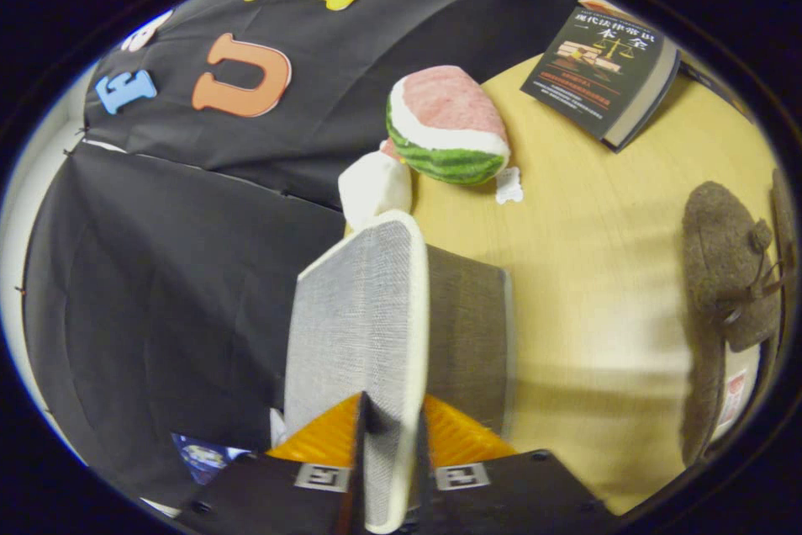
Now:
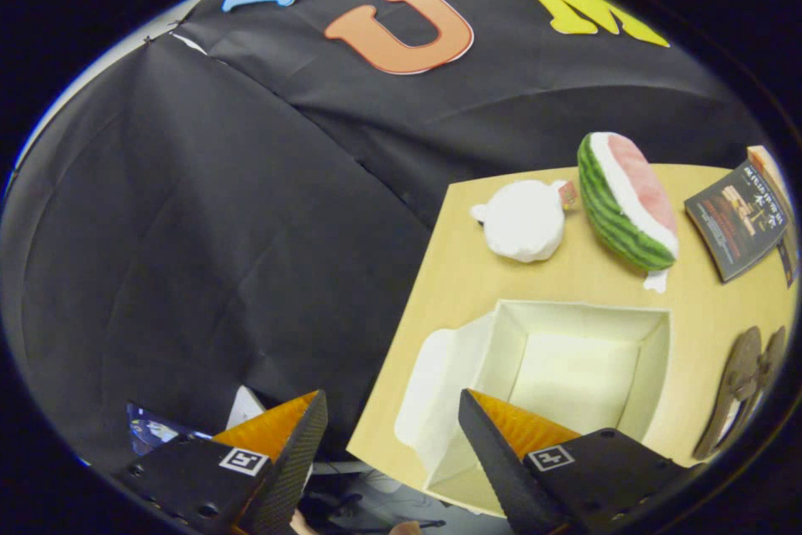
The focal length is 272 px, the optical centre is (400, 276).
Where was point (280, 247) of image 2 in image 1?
[252, 284]
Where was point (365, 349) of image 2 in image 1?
hidden
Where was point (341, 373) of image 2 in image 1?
hidden
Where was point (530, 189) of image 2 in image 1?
[360, 164]
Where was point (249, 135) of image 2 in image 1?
[190, 206]
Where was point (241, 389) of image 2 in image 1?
[272, 411]
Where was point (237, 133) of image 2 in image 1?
[181, 208]
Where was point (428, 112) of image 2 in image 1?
[300, 132]
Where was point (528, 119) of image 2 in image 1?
[374, 97]
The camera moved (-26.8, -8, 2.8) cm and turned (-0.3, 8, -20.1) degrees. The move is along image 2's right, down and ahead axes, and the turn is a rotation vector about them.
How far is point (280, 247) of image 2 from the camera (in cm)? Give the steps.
Match in image 1: (252, 284)
Lens distortion: too large to triangulate
Estimated depth ~ 78.3 cm
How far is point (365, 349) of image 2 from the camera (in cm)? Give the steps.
Match in image 1: hidden, so can't triangulate
Estimated depth ~ 104.6 cm
